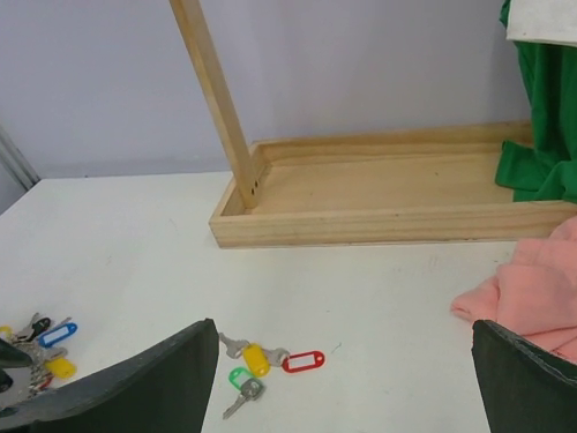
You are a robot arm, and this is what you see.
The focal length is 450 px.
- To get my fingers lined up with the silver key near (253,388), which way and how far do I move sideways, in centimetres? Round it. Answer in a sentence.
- The left/right gap between the gripper fingers and the silver key near (253,388) measures 10 centimetres to the left.
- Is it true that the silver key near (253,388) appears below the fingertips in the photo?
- Yes.
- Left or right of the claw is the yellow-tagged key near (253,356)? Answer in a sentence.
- For alignment with the yellow-tagged key near (253,356), the direction of travel is left.
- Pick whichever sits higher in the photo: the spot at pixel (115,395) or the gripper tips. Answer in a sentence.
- In the photo, the gripper tips appear higher than the spot at pixel (115,395).
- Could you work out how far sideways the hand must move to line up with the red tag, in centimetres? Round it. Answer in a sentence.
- The arm's lateral step to align the jaws with the red tag is 5 centimetres to the left.
